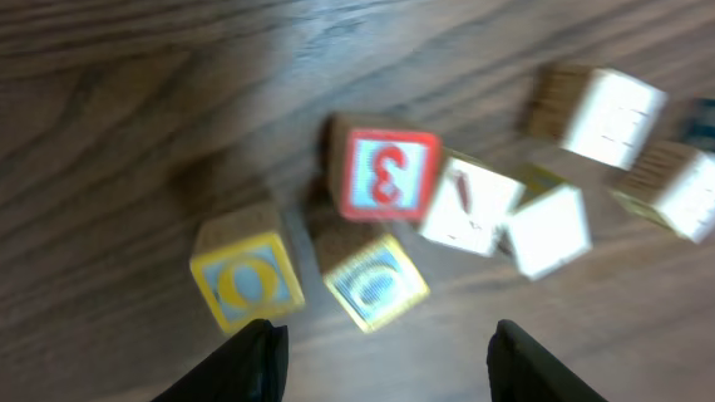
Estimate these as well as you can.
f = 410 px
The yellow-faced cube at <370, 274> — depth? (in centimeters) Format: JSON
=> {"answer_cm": 14.3}
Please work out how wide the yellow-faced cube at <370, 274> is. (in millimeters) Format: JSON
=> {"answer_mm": 29}
